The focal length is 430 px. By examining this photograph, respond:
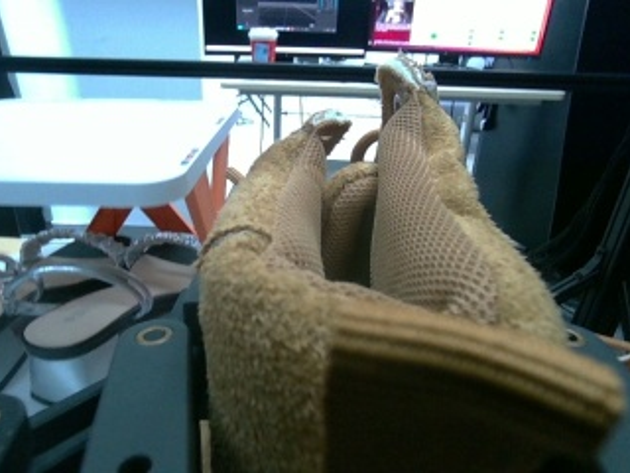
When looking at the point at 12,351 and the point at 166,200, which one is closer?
the point at 166,200

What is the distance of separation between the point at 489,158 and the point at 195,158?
1785 millimetres

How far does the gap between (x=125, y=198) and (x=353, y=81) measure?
926 millimetres

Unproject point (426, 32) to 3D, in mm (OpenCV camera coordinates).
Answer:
(391, -719, 1521)

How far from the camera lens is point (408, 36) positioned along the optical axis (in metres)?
1.548

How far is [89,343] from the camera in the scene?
0.265 m

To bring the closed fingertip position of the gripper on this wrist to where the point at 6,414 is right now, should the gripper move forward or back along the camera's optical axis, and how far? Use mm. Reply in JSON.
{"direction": "back", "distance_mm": 55}

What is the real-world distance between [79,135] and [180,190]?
132 mm

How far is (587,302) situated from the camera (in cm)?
121.2

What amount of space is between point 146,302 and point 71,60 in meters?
1.020

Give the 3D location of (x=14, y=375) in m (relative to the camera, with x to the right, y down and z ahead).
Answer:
(-0.220, 0.102, 0.302)

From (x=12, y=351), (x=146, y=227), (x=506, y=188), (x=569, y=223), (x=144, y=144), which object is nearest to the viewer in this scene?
(x=144, y=144)

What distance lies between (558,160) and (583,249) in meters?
0.285

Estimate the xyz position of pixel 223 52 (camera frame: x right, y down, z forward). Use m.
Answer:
(-0.334, -0.671, 1.539)

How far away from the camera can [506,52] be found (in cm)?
145.0

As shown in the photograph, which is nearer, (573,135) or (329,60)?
(573,135)

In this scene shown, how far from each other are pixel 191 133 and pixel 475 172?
181.4 cm

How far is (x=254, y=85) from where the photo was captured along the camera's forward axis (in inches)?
46.33

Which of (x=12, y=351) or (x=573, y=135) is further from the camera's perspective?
(x=573, y=135)

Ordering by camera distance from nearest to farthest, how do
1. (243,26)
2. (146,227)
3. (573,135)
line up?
(146,227) < (573,135) < (243,26)

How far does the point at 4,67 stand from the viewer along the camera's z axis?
105.3cm

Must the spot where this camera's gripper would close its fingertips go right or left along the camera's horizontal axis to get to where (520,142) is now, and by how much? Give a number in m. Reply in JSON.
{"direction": "right", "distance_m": 0.744}

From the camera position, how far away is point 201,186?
0.855 ft

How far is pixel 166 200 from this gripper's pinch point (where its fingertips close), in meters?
0.122

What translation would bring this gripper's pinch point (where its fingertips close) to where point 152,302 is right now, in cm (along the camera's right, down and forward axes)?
(-12.3, 4.2, 19.7)

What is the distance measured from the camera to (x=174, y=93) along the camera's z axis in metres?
1.551

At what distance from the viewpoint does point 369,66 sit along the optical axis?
101.9 cm
